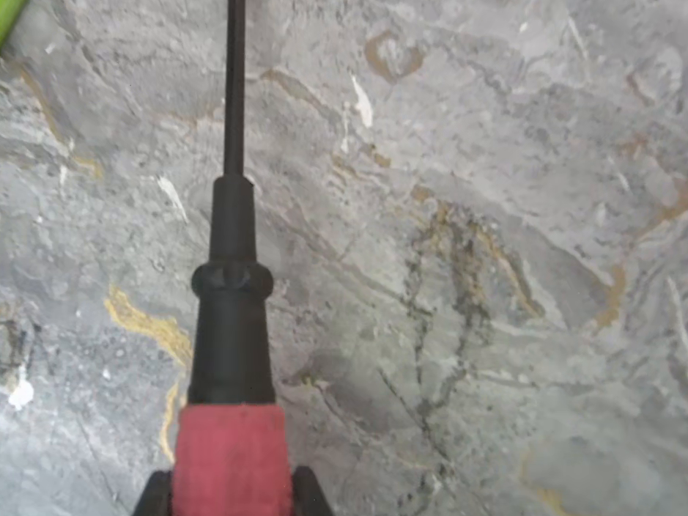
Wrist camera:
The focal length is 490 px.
Report the point-to-point distance between pixel (63,42) and pixel (636,383). Answer in inches.
6.5

Checking: how far is pixel (328,5) from my camera right now in inches?
5.0

Give me the direct distance from pixel (198,423) to pixel (649,118). Answer in inches.
4.9

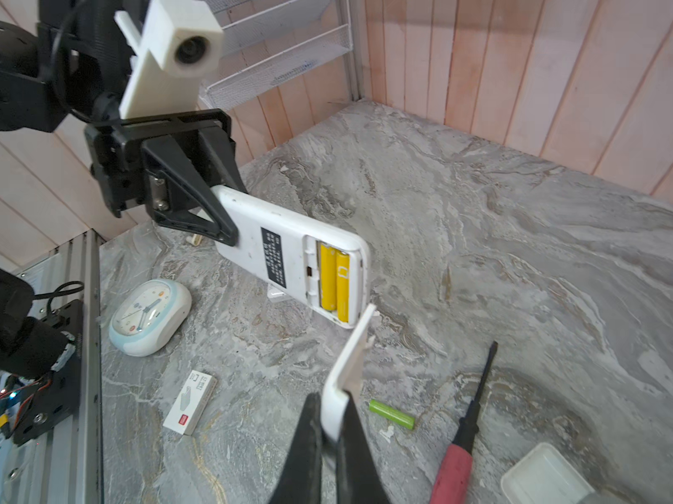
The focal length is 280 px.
Report the point-to-point distance between pixel (32,357) and pixel (182,126). Answer in inches.
14.7

Checking: how far is pixel (262,407) from my camera right now in inches?
12.0

Give me the direct distance from pixel (35,76) to pixel (443,32). Answer in inches.
23.3

